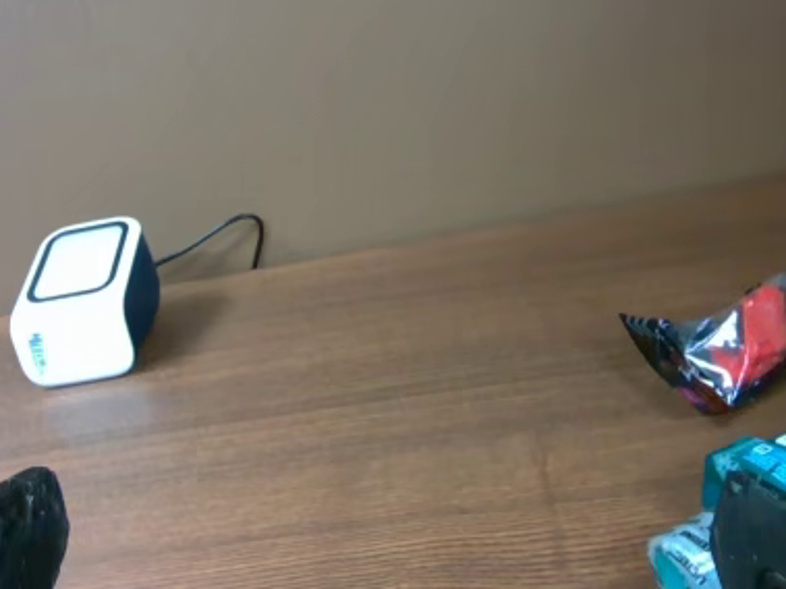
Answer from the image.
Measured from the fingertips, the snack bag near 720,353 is 0.339 m away.
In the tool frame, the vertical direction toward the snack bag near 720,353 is down.
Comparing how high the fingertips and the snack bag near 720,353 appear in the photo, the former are lower.
